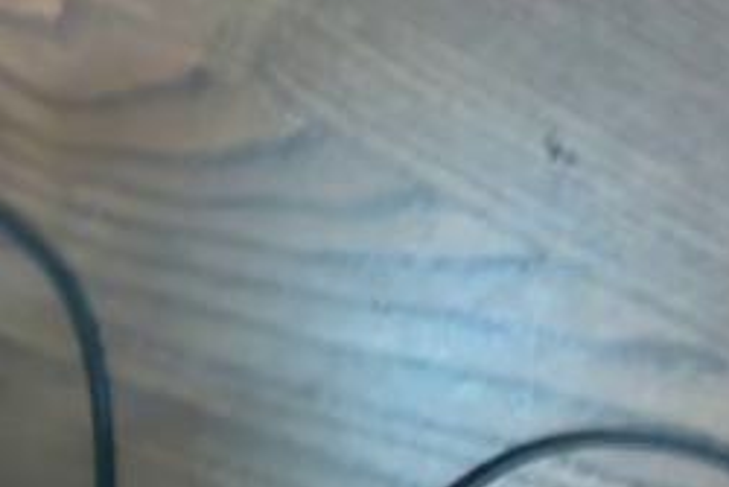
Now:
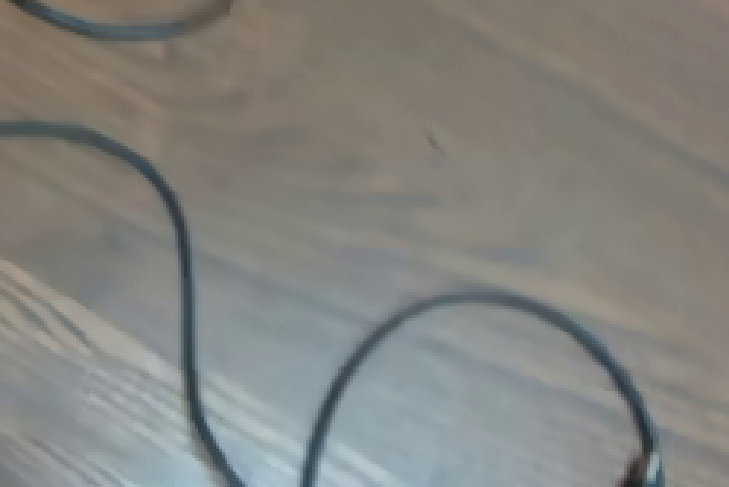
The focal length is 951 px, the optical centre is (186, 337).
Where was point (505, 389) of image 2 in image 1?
out of view
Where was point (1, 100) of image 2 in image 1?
out of view
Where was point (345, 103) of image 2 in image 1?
[390, 80]
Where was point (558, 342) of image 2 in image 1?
out of view
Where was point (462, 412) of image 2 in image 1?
out of view
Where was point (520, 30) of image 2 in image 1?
out of view
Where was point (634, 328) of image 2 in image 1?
out of view
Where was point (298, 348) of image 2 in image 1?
out of view
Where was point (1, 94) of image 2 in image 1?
out of view
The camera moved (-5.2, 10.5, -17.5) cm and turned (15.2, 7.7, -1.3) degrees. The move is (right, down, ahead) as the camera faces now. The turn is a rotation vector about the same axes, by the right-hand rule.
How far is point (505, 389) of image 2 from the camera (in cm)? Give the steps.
Same point in image 1: out of view, so can't triangulate
Depth by eye ≈ 39.7 cm
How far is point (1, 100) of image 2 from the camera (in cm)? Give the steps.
Same point in image 1: out of view, so can't triangulate
Depth by eye ≈ 39.7 cm
